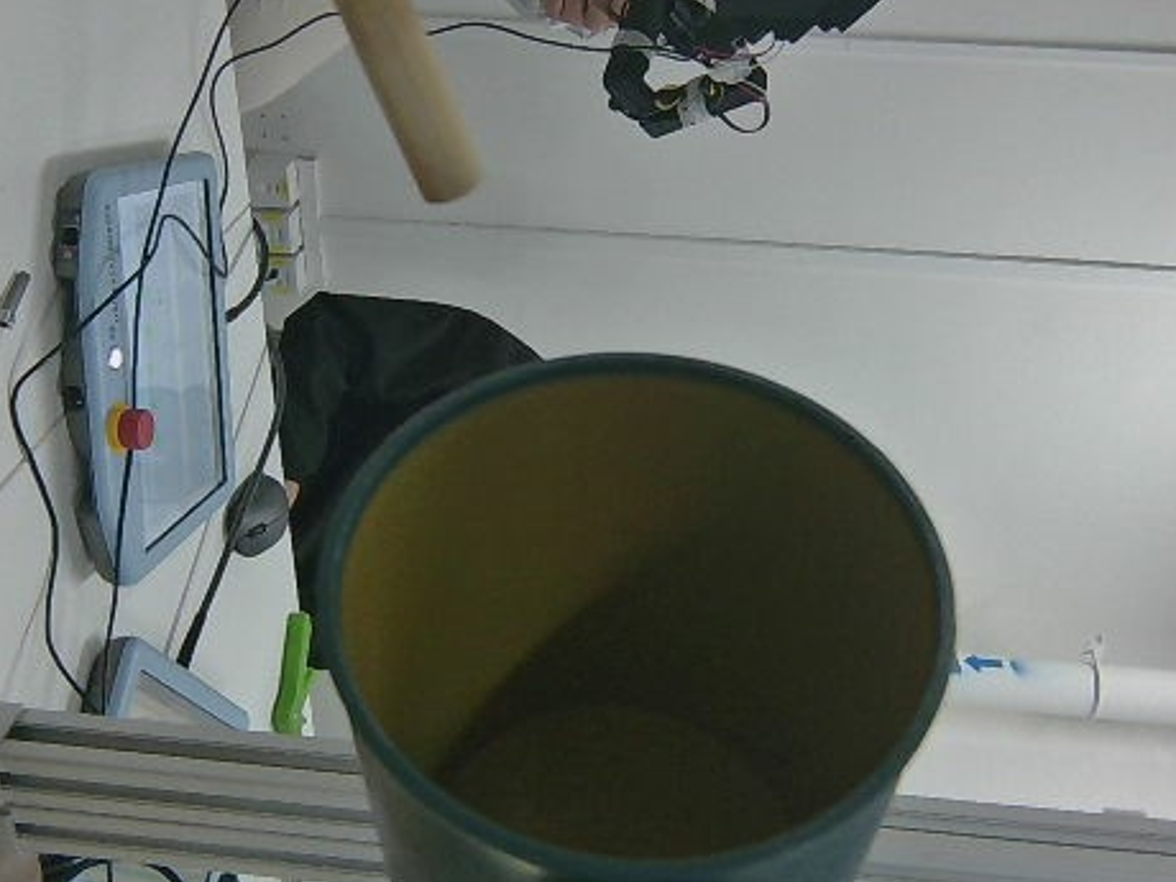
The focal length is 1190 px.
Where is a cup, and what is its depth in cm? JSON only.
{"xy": [635, 602], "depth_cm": 19.3}
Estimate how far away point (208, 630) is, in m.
1.10
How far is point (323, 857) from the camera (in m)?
0.51
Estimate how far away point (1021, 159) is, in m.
2.28
